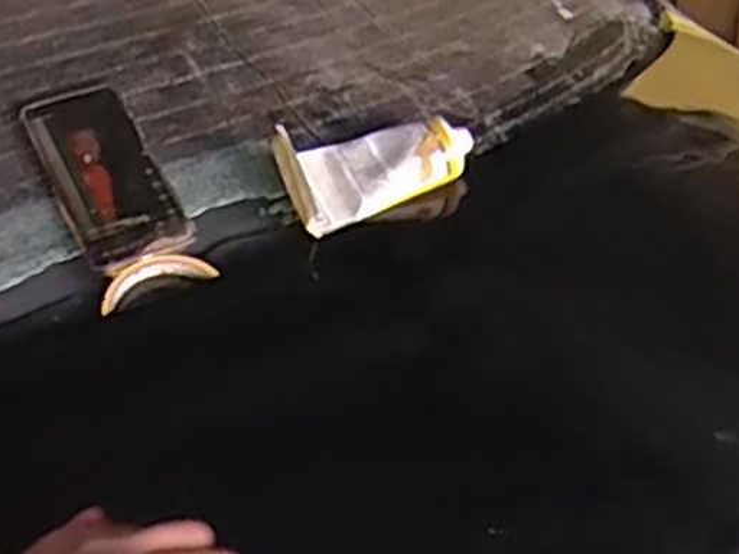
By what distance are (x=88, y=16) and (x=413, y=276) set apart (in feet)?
1.179

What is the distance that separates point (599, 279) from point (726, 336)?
0.086m

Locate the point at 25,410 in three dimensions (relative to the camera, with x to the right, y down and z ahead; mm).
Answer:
(-210, 81, 585)

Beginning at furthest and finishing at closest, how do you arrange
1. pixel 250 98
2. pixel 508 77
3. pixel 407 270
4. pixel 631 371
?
pixel 508 77, pixel 250 98, pixel 407 270, pixel 631 371

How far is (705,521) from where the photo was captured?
0.507 metres

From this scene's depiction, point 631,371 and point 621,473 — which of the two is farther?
point 631,371

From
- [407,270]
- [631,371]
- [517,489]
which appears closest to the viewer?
[517,489]

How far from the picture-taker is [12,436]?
573 mm

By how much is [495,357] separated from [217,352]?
174 millimetres

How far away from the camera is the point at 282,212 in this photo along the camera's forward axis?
0.712 metres

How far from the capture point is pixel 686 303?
2.074 feet

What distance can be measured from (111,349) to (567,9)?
57.2 cm

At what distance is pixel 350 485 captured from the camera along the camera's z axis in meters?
0.532

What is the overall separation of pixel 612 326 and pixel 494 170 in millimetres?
200

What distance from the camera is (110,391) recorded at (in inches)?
23.27

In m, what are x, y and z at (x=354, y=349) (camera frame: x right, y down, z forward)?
(-0.010, 0.046, 0.605)

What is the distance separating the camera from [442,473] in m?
0.531

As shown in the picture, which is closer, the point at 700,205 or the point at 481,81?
the point at 700,205

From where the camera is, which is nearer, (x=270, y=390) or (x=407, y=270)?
(x=270, y=390)

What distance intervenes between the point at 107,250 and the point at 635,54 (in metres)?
0.552

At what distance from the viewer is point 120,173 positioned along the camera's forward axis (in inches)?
26.87

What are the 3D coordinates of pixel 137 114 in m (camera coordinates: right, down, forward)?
(-0.175, -0.123, 0.727)

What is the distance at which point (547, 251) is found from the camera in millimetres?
662
